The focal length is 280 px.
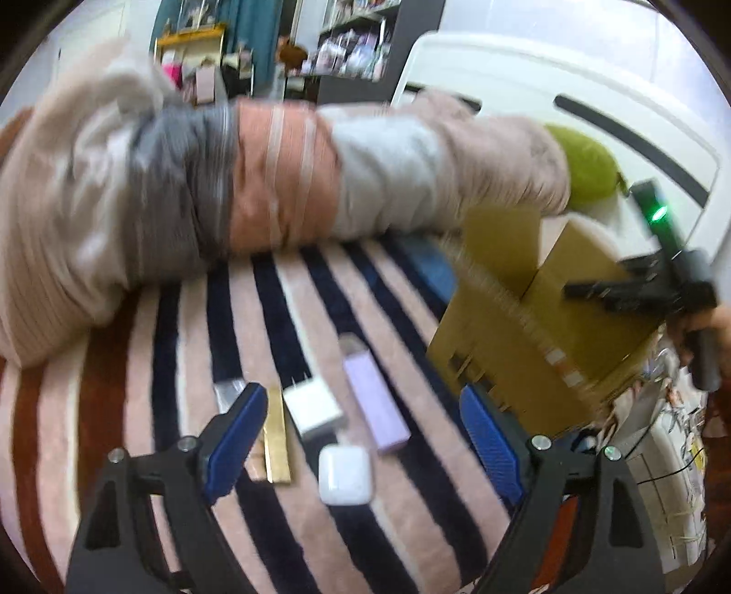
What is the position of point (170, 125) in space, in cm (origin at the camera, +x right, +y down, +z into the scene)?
(-20.8, -19.7, 19.7)

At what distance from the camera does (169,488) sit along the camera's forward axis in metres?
0.046

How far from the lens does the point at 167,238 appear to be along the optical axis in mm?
247

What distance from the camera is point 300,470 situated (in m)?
0.202

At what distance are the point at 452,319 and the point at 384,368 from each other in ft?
0.291

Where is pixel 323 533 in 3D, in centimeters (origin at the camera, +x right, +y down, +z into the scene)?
(-3.2, 17.8, 16.6)

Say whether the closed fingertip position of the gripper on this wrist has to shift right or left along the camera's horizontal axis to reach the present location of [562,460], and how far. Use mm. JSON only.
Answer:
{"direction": "right", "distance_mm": 58}

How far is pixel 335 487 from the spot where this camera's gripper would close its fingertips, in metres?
0.119

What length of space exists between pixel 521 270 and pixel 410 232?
258mm

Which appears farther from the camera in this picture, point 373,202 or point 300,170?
point 373,202

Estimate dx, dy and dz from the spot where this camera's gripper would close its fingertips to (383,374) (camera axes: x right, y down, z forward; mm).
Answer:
(21, 34, 152)

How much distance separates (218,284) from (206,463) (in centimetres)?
32.1

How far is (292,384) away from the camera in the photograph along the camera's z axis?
0.258 meters

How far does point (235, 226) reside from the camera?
0.311 m

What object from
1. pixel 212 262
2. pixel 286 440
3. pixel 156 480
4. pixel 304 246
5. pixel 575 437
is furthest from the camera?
pixel 304 246

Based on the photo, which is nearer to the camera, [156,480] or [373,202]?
[156,480]

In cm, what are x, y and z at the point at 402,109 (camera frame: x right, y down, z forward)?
(9.3, -47.6, 54.0)

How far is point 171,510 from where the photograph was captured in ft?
0.130

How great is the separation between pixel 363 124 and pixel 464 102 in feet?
2.721

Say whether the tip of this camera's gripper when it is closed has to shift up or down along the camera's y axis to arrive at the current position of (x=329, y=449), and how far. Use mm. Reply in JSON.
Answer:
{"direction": "down", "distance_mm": 81}

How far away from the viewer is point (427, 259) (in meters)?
0.443

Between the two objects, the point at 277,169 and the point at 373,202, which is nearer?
the point at 277,169

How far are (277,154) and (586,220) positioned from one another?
27.27 inches

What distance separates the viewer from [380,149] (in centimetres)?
31.3

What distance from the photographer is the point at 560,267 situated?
0.251 meters

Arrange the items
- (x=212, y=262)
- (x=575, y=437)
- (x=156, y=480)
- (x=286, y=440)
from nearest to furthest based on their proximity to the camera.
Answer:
1. (x=156, y=480)
2. (x=286, y=440)
3. (x=575, y=437)
4. (x=212, y=262)

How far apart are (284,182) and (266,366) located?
8.32 inches
